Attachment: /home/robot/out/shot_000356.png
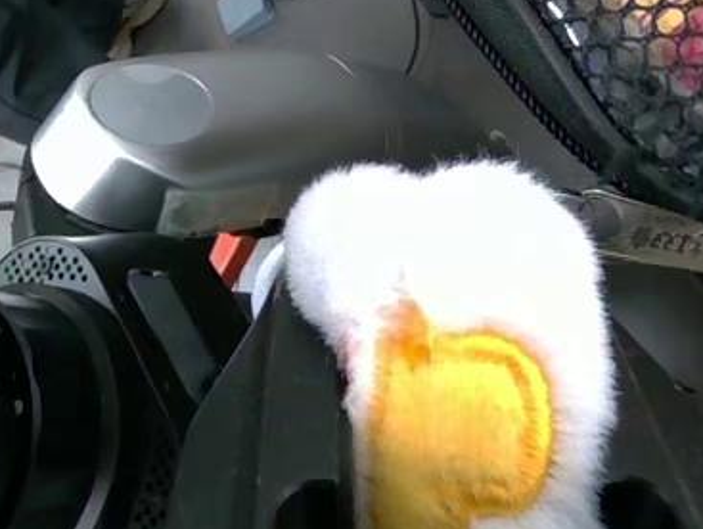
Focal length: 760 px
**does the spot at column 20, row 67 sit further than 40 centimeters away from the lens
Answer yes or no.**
yes

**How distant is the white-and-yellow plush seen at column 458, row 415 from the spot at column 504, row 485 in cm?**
0.7

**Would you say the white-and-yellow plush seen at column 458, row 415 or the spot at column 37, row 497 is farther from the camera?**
spot at column 37, row 497

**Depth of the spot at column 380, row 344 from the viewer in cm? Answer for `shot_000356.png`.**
6.7

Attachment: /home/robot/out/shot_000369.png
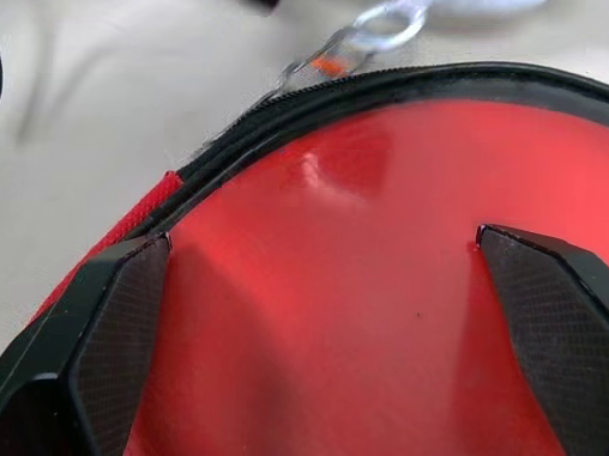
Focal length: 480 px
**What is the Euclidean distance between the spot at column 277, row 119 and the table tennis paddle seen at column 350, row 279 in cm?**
4.7

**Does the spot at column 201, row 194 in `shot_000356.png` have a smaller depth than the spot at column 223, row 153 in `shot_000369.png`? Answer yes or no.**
no

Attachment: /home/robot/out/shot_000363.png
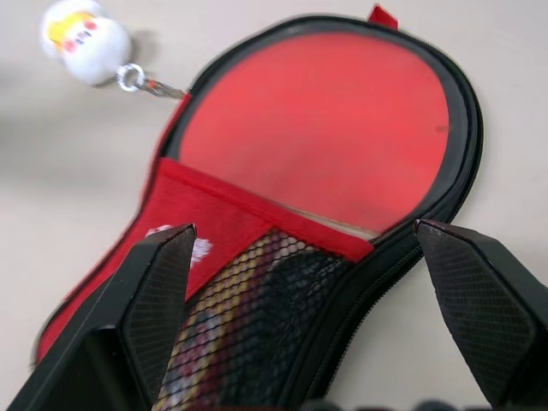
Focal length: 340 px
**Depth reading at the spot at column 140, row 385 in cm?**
6.4

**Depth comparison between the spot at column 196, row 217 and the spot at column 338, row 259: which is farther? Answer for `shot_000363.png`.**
spot at column 196, row 217

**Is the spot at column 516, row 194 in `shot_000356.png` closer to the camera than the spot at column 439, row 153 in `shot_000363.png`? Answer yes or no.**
yes

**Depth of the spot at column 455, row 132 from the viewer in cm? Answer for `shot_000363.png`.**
18.1

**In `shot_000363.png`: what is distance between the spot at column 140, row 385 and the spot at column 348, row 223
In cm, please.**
12.7

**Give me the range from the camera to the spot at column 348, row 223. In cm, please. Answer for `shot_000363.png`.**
17.1

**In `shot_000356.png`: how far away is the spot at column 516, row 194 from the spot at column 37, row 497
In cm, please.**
13.3

